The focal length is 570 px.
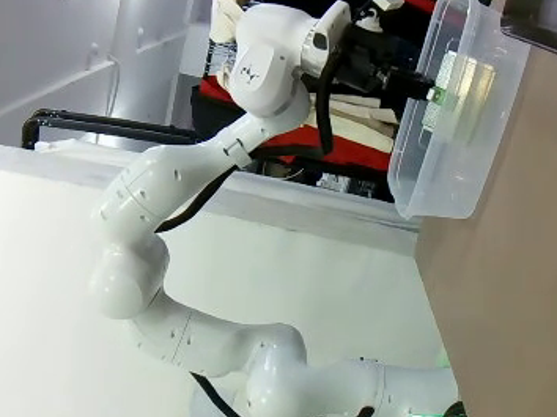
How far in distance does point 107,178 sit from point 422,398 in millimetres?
1606

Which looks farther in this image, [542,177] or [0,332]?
[0,332]

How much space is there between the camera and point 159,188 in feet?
2.617

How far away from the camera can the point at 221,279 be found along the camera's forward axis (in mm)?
2131

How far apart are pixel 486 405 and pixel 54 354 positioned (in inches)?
89.22

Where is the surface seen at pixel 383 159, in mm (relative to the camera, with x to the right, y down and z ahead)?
(413, -199, 2235)

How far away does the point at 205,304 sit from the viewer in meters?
2.169

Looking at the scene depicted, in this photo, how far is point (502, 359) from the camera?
0.595 m

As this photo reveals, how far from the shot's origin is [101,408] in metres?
2.528

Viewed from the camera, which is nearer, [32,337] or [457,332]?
[457,332]

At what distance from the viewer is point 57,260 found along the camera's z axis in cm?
223.0

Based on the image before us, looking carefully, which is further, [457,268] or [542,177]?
[457,268]

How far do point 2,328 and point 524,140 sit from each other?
2414mm

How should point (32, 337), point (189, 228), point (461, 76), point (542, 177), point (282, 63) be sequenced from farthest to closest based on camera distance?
point (32, 337), point (189, 228), point (282, 63), point (461, 76), point (542, 177)

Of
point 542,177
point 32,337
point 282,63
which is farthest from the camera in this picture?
point 32,337

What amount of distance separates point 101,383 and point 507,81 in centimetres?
230.1

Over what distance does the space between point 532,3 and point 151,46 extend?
5.229 metres

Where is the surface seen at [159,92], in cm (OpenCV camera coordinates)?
(-131.3, -129.8, 611.7)

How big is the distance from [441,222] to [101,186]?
1.531 meters

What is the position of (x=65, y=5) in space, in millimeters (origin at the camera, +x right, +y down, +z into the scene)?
(-1284, -1241, 3124)

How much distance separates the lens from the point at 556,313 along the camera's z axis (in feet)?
1.664

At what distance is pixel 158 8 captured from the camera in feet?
17.154

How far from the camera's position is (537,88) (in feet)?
2.183
